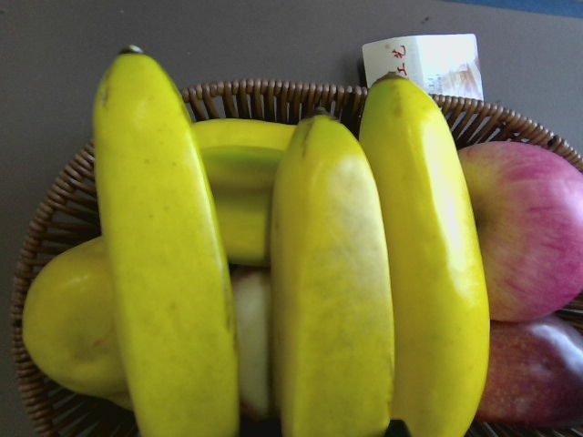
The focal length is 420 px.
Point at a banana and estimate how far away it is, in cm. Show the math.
Pixel: (331, 291)
Edges: (271, 276), (388, 274)
Apparent size = sqrt((388 - 271)^2 + (276 - 274)^2) = 117 px
True size ≈ 3.6 cm
Distance = focal length * true size / apparent size = 420 * 3.6 / 117 = 12.9 cm
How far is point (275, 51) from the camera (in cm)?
23.8
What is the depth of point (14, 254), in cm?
22.9
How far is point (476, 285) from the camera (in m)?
0.15
